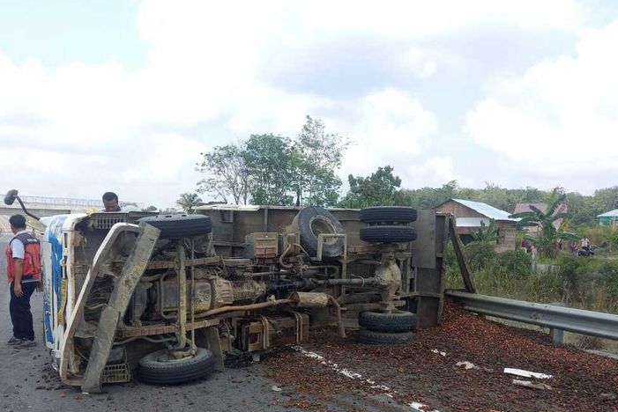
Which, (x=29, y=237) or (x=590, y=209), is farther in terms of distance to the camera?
(x=590, y=209)

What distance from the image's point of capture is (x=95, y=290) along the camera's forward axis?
5085 mm

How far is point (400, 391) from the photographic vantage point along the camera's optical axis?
4.77m

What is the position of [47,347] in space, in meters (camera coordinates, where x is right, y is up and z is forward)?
(-3.16, -1.71, 6.34)

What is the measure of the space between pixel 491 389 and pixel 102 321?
363cm

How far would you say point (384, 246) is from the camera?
6985 millimetres

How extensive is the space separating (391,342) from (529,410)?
8.05ft

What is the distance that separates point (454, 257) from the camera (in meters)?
12.4

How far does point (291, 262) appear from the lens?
6.72 metres

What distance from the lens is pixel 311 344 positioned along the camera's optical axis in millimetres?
6712

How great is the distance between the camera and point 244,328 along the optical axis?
593 cm

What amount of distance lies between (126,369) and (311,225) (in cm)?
313

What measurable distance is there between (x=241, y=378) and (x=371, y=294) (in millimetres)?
2561

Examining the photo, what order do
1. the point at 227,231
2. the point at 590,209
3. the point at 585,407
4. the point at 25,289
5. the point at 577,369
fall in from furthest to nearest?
1. the point at 590,209
2. the point at 227,231
3. the point at 25,289
4. the point at 577,369
5. the point at 585,407

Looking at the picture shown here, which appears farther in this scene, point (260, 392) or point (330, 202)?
point (330, 202)

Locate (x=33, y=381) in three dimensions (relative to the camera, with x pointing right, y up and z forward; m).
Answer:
(-2.75, -1.76, 5.26)

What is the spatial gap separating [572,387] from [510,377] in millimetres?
559

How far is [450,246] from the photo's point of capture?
14255mm

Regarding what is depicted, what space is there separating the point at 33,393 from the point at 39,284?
8.01ft

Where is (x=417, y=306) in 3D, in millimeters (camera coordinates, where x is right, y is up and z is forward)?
(1612, -1501, 7715)

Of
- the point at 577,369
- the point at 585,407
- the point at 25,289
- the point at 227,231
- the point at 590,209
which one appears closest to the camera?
the point at 585,407

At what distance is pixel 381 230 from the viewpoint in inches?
270

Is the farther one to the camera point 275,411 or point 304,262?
point 304,262
